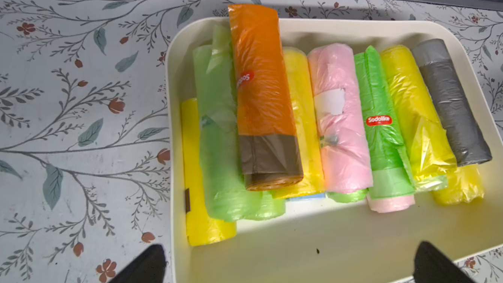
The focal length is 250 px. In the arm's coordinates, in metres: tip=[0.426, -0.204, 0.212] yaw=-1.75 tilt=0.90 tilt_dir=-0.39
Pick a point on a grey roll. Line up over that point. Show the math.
Grey roll: at (450, 98)
Where the gripper would land: (241, 237)
Error right in the image ≈ 0.217 m
Error up in the image ≈ 0.135 m
Image right, in the arm's axes = (cos(yaw), sin(yaw)) = (cos(-1.75), sin(-1.75)) = (-0.178, -0.984)
Image up, in the arm's axes = (-sin(yaw), cos(yaw)) = (0.984, -0.178)
Move = error right * image right + error up * image up = 0.217 * (-0.178, -0.984) + 0.135 * (0.984, -0.178) = (0.094, -0.238) m
New position = tip + move = (0.426, -0.204) + (0.094, -0.238) = (0.520, -0.442) m
Length of the move = sqrt(0.094^2 + (-0.238)^2) = 0.256 m
Lined up to begin with (within 0.02 m)? 0.256 >= 0.02, so no
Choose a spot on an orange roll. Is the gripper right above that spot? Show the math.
Orange roll: at (263, 95)
Where the gripper would land: (241, 237)
Error right in the image ≈ -0.001 m
Error up in the image ≈ 0.096 m
Image right, in the arm's axes = (cos(yaw), sin(yaw)) = (cos(-1.75), sin(-1.75)) = (-0.178, -0.984)
Image up, in the arm's axes = (-sin(yaw), cos(yaw)) = (0.984, -0.178)
Move = error right * image right + error up * image up = -0.001 * (-0.178, -0.984) + 0.096 * (0.984, -0.178) = (0.095, -0.016) m
New position = tip + move = (0.426, -0.204) + (0.095, -0.016) = (0.521, -0.220) m
Length of the move = sqrt(0.095^2 + (-0.016)^2) = 0.096 m
Lined up (within 0.02 m)? 0.096 >= 0.02, so no
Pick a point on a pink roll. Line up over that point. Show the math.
Pink roll: at (338, 122)
Where the gripper would land: (241, 237)
Error right in the image ≈ 0.072 m
Error up in the image ≈ 0.091 m
Image right, in the arm's axes = (cos(yaw), sin(yaw)) = (cos(-1.75), sin(-1.75)) = (-0.178, -0.984)
Image up, in the arm's axes = (-sin(yaw), cos(yaw)) = (0.984, -0.178)
Move = error right * image right + error up * image up = 0.072 * (-0.178, -0.984) + 0.091 * (0.984, -0.178) = (0.077, -0.087) m
New position = tip + move = (0.426, -0.204) + (0.077, -0.087) = (0.503, -0.291) m
Length of the move = sqrt(0.077^2 + (-0.087)^2) = 0.116 m
Lined up to begin with (within 0.02 m)? 0.116 >= 0.02, so no
